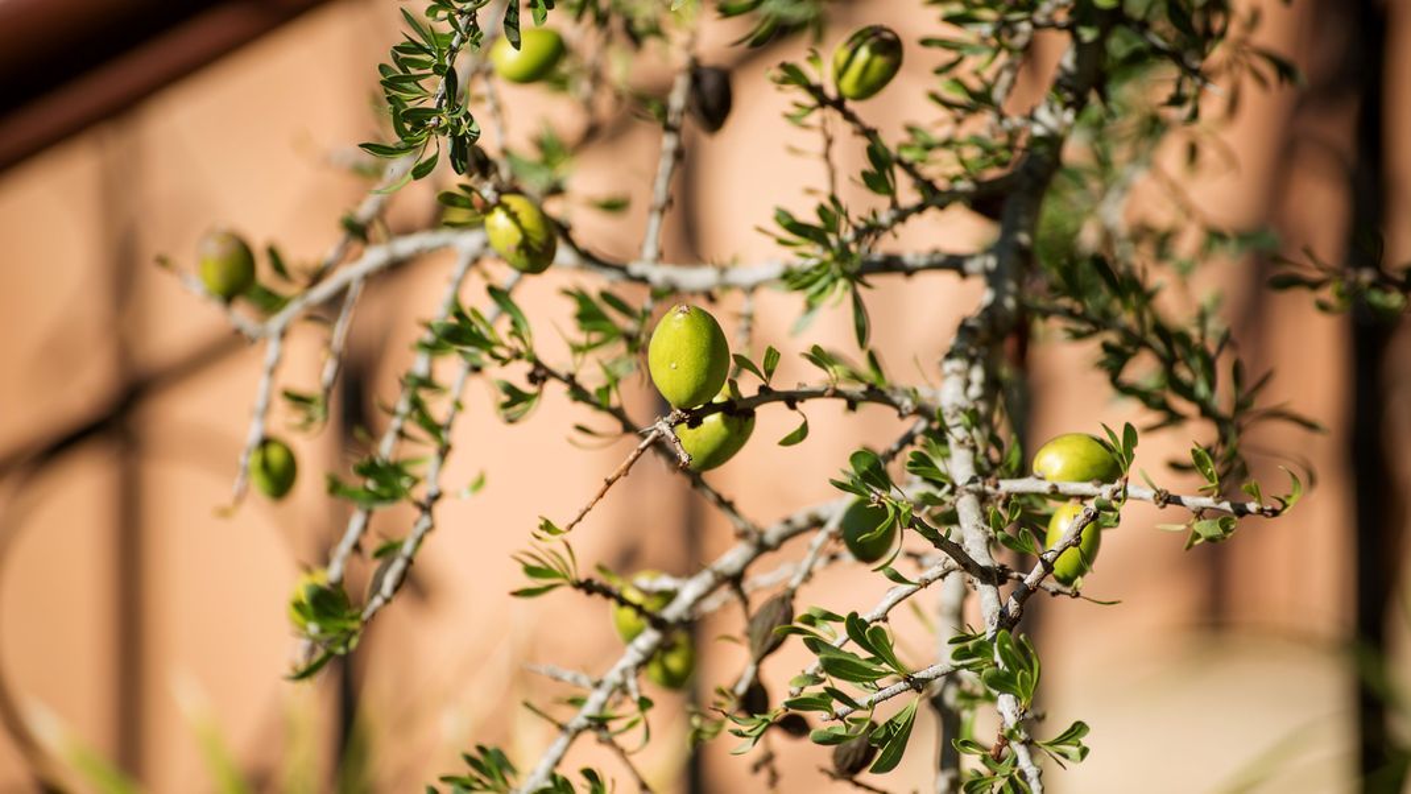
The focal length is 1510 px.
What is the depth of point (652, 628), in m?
0.50
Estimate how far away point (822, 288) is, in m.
0.49
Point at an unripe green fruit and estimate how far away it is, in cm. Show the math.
Pixel: (687, 355)
Edges: (687, 305), (689, 406)
Span in pixels = √((689 − 687)² + (406 − 305)²) = 101 px
Physical span ≈ 2.7 cm
Distance from the camera = focal length × physical span ÷ span in pixels = 1510 × 2.7 ÷ 101 = 40.4 cm
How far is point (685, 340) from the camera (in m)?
0.40
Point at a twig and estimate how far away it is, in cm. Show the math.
Pixel: (434, 484)
Edges: (365, 623), (516, 272)
Span in pixels = √((516 − 365)² + (623 − 272)²) = 382 px
Physical span ≈ 12.3 cm
Distance from the camera = focal length × physical span ÷ span in pixels = 1510 × 12.3 ÷ 382 = 48.6 cm
